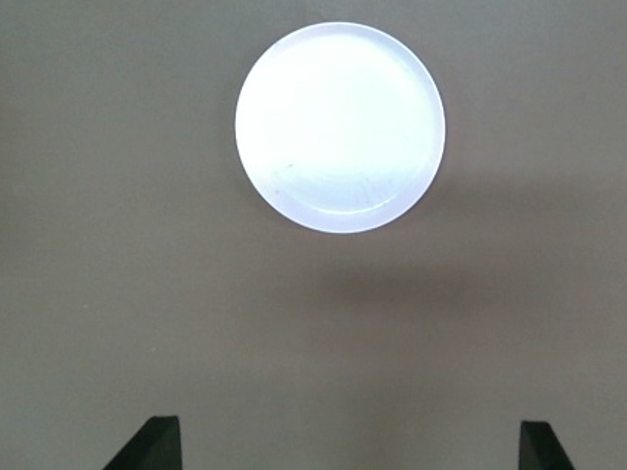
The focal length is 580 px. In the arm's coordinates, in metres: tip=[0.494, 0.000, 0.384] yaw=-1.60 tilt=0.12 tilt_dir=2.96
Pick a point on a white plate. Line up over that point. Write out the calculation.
White plate: pixel (341, 124)
Spot straight below the gripper: (384, 193)
Offset right in the image ≈ -0.038 m
Offset up in the image ≈ 0.063 m
Image right, in the arm's axes = (cos(yaw), sin(yaw)) = (cos(-1.60), sin(-1.60)) = (-0.029, -1.000)
Image up, in the arm's axes = (-sin(yaw), cos(yaw)) = (1.000, -0.029)
Move = offset right × image right + offset up × image up = -0.038 × (-0.029, -1.000) + 0.063 × (1.000, -0.029) = (0.064, 0.036) m
Target = tip + move = (0.494, 0.000) + (0.064, 0.036) = (0.558, 0.036) m
Length of the move = √(0.064² + 0.036²) = 0.073 m
Lined up already (within 0.02 m)? 0.073 ≥ 0.02, so no
